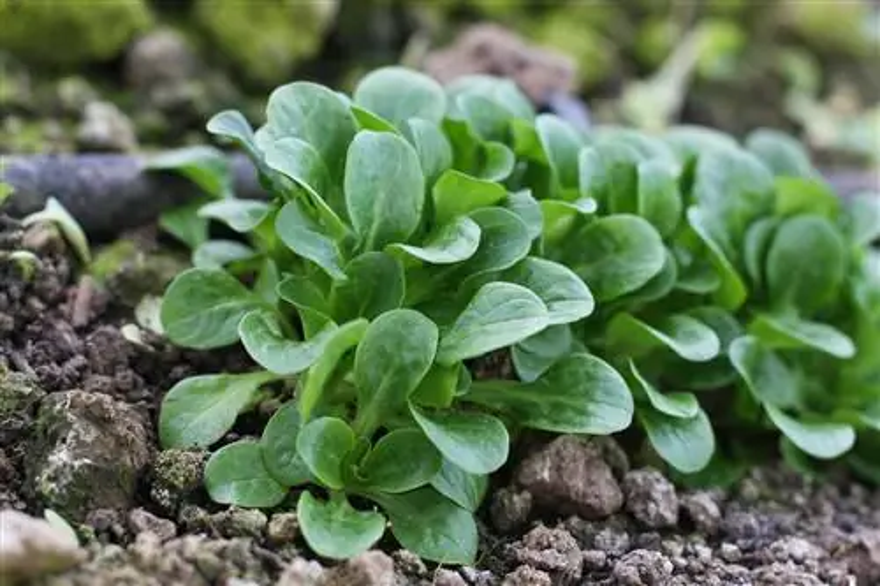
[INFO] the rock seen at column 87, row 453 depth estimate (cm): 43.5
[INFO] line length the small stone seen at column 571, row 479 to the rock seen at column 87, row 453 (cm): 13.2
[INFO] sensor-to-small stone seen at column 571, row 479 distance (cm): 47.6
[INFO] measured depth of the rosette of leaves seen at column 375, row 314 (cm): 46.5
[INFO] point column 733, row 169 depth value (cm): 55.3
